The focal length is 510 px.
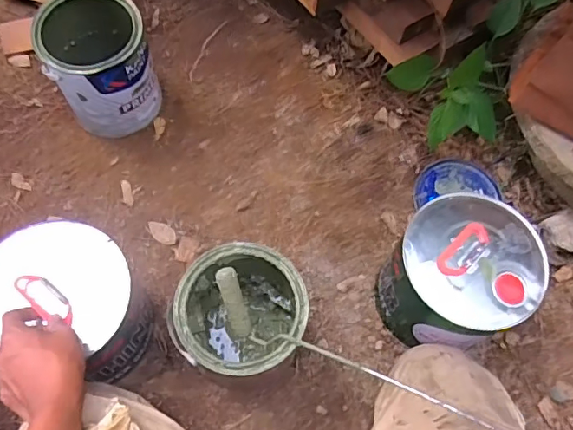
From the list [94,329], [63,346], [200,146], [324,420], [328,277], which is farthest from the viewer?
[200,146]

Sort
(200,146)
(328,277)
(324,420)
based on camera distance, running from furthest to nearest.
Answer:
(200,146)
(328,277)
(324,420)

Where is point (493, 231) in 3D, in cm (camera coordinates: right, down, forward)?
(29.0, 2.2, 72.4)

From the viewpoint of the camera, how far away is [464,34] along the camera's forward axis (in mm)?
981

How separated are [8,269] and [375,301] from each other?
1.832 ft

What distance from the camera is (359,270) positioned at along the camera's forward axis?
89.8cm

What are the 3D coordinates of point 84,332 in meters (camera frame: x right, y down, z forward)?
(-0.248, 0.144, 0.627)

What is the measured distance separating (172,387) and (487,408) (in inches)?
17.83

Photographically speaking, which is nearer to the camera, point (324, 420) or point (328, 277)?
point (324, 420)

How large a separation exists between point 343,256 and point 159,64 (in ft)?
1.810

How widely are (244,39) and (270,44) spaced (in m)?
0.058

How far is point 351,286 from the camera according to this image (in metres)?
0.877

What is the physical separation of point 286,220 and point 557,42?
0.509 meters

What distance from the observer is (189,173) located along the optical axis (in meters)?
0.963

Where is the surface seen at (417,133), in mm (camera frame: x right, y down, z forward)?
(260, -161, 1023)

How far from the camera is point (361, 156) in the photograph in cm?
100.5

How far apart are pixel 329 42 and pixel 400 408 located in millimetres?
760

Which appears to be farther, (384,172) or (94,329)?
(384,172)

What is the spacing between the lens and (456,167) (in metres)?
0.981

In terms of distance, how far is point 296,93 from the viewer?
104.3 centimetres

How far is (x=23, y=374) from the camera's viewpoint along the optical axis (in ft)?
1.694

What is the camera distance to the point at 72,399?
48.5cm
